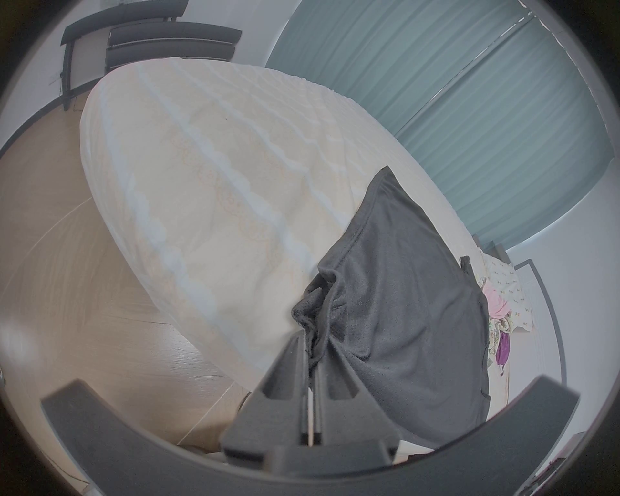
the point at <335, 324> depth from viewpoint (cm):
10.4
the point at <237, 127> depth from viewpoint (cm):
16.0
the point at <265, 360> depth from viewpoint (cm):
9.0
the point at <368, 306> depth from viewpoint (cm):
12.7
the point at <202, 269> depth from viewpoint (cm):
9.3
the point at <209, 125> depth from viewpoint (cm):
13.9
